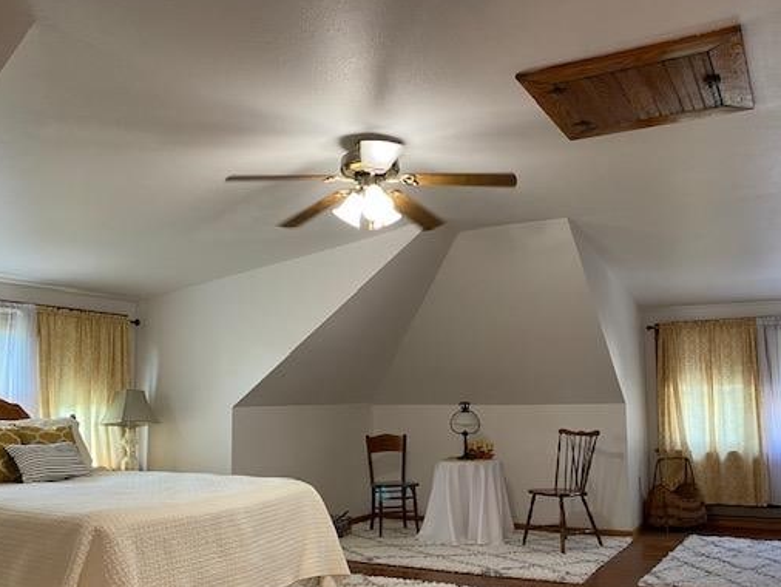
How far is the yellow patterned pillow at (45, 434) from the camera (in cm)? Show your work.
Opposite edges: (17, 435), (74, 435)
True span ≈ 35.4 cm
Span in the image = 74 - 17 = 57 px
Focal length ≈ 720 px
Distance = focal length × true span / span in the image = 720 × 35.4 / 57 = 447.2 cm
